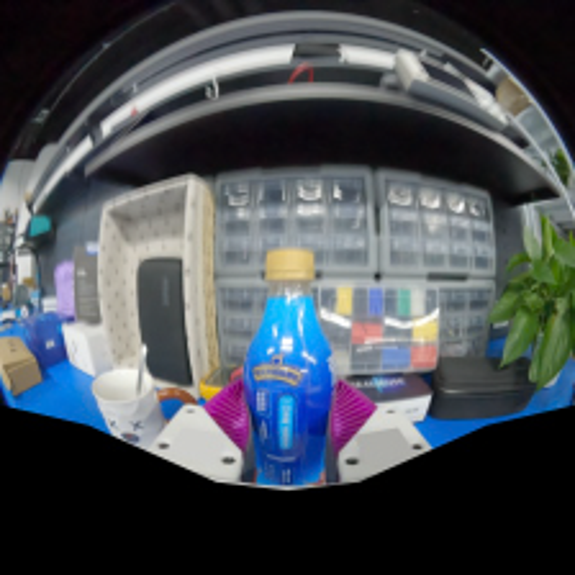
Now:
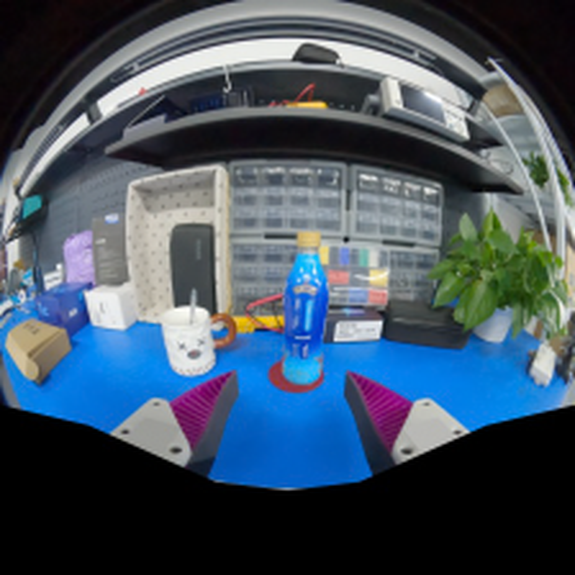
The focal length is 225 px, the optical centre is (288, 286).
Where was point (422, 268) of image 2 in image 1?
[476, 308]
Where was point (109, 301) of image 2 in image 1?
[79, 341]
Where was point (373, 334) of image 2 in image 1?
[416, 416]
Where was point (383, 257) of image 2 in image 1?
[431, 299]
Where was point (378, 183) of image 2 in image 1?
[414, 195]
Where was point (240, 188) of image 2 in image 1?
[228, 211]
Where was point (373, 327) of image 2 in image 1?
[417, 406]
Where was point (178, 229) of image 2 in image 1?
[144, 265]
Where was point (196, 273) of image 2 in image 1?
[164, 323]
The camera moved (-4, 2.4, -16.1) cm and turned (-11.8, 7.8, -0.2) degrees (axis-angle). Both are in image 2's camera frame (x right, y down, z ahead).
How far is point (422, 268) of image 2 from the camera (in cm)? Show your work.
Match in image 1: (476, 308)
Lens distortion: too large to triangulate
Depth by eye ≈ 53.6 cm
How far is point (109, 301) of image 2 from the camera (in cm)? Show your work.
Match in image 1: (79, 341)
Lens distortion: too large to triangulate
Depth by eye ≈ 40.3 cm
